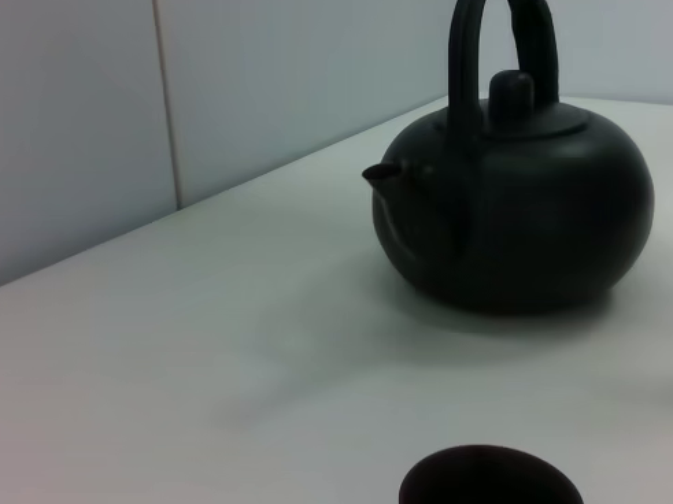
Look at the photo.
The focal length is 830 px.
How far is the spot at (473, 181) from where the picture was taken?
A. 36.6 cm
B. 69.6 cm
A
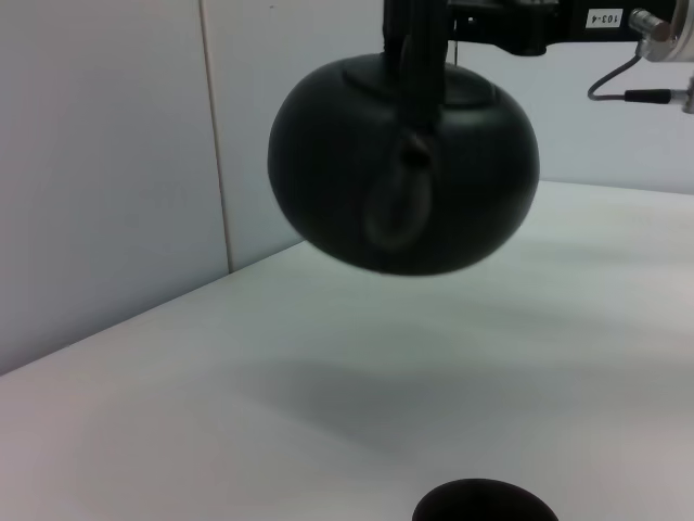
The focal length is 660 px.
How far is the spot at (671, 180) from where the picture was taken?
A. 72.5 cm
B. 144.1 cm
A
